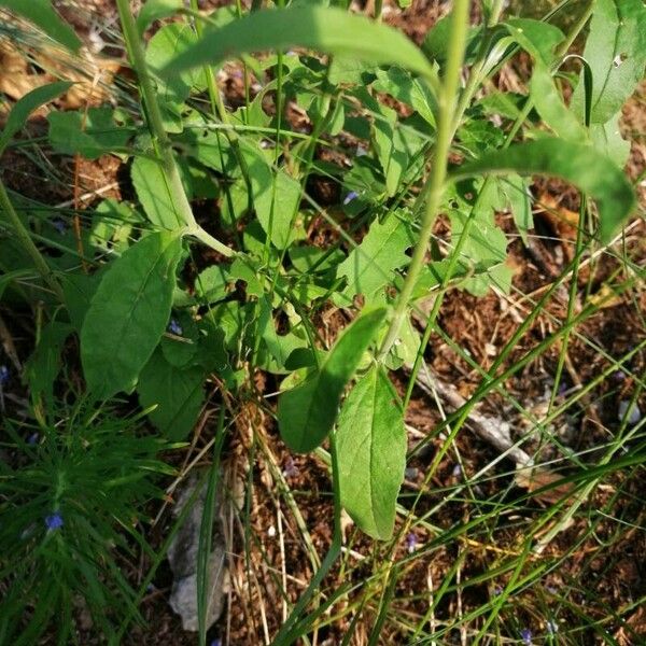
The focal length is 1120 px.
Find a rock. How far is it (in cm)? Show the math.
Pixel: (190, 553)
Opposite edges: (196, 629), (198, 469)
Span in pixels = √((198 − 196)² + (629 − 469)²) = 160 px
Actual span ≈ 7.1 cm
Depth = focal length × actual span ÷ span in pixels = 1120 × 7.1 ÷ 160 = 49.7 cm
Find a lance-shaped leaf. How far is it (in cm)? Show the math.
Pixel: (306, 36)
Opposite edges: (177, 57), (422, 53)
Span in pixels = √((422 − 177)² + (57 − 53)²) = 245 px
Actual span ≈ 6.2 cm
Depth = focal length × actual span ÷ span in pixels = 1120 × 6.2 ÷ 245 = 28.3 cm
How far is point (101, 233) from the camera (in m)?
0.511
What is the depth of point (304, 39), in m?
0.280
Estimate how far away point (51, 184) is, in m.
0.555
